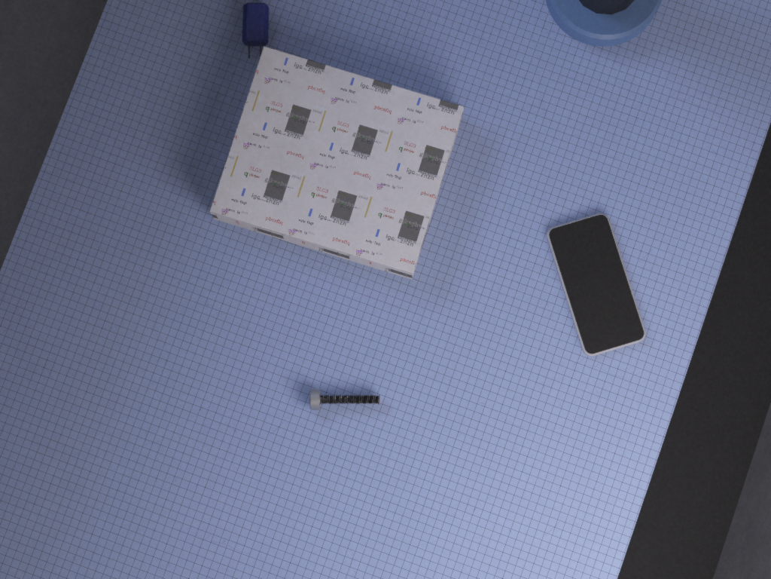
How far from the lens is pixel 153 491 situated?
1.703 metres

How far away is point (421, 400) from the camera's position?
67.56 inches

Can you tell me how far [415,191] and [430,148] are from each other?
49mm

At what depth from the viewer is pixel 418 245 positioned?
5.539ft

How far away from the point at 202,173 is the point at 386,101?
0.717 ft

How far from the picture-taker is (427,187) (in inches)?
66.79

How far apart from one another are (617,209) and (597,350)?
0.158m

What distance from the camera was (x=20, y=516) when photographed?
1699 millimetres

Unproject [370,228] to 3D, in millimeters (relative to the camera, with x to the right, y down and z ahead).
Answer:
(-16, -64, 1691)

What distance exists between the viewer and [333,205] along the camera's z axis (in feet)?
5.557

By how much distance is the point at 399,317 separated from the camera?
5.669 feet

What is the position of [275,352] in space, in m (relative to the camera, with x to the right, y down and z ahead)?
(-0.118, 0.068, 1.723)

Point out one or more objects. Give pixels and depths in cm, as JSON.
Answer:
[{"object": "phone", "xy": [595, 284], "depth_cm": 172.4}, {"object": "bolt", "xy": [339, 399], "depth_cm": 169.9}]

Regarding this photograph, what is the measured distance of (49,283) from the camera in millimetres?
1732

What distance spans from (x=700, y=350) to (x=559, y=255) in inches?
38.74
